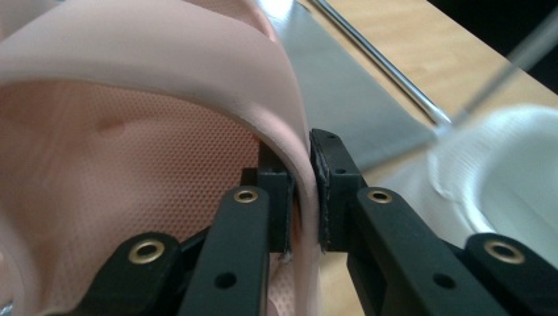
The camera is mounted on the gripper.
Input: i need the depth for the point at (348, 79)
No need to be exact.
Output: 26 centimetres
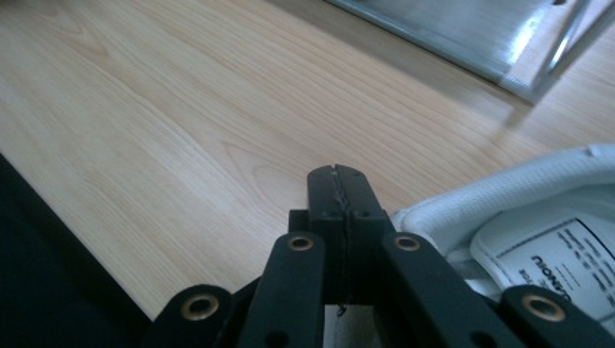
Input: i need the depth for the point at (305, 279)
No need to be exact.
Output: 6 centimetres
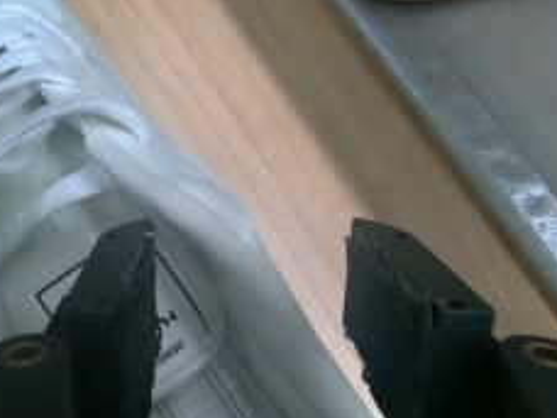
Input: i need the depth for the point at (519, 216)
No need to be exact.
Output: 23 centimetres
